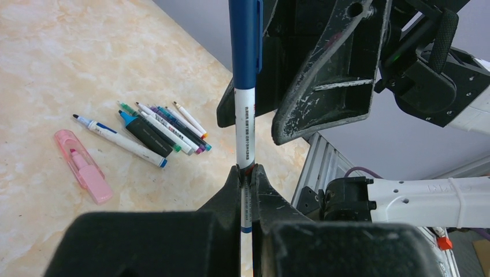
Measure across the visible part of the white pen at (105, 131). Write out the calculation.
Actual size ≈ 13.9 cm
Edges: (73, 114), (164, 164)
Size in pixels = sqrt((164 - 73)^2 + (164 - 114)^2) = 104 px
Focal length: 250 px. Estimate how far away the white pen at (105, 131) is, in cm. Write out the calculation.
Depth = focal length * actual size / size in pixels = 250 * 13.9 / 104 = 33.4 cm
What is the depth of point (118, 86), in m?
0.411
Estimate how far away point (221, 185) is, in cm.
42.4
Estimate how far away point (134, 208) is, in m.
0.326
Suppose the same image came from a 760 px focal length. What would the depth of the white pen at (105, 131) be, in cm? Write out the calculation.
Depth = focal length * actual size / size in pixels = 760 * 13.9 / 104 = 101.6 cm
